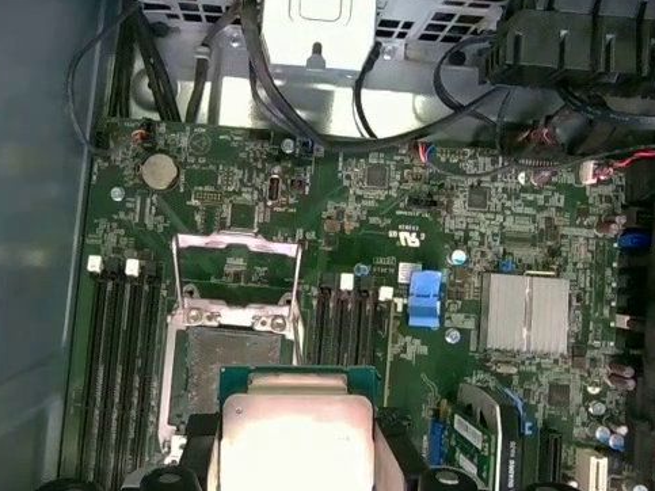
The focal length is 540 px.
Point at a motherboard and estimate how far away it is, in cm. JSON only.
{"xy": [468, 286], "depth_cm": 30.0}
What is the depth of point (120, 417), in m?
0.293
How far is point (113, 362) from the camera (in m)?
0.295
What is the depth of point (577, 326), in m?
0.298
